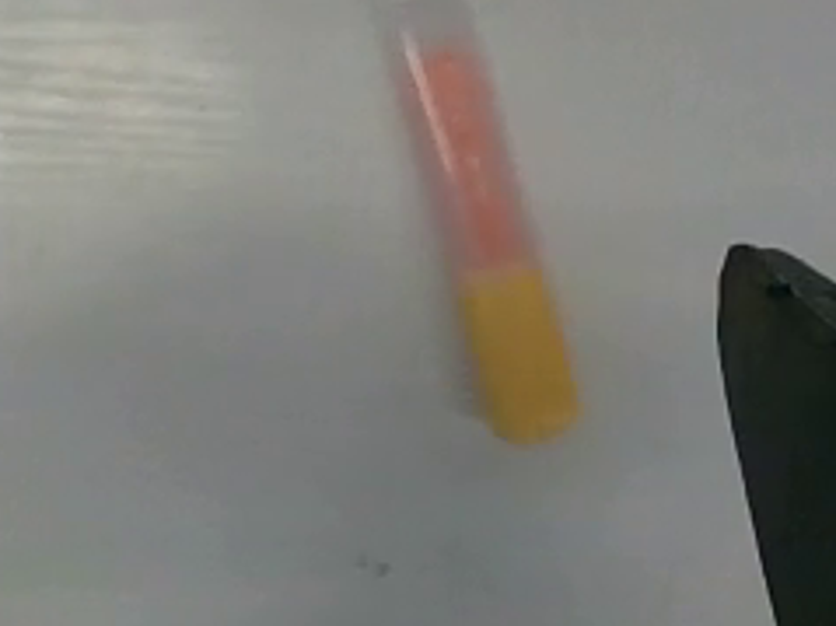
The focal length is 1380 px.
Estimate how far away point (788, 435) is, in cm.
12.3
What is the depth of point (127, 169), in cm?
35.3
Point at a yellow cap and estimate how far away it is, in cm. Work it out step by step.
Location: (515, 337)
Opposite edges: (498, 271), (540, 437)
Apparent span = √((540 - 498)² + (437 - 271)²) = 171 px
Physical span ≈ 4.4 cm
Depth = focal length × physical span / apparent span = 1380 × 4.4 / 171 = 35.5 cm
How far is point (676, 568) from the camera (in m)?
0.369
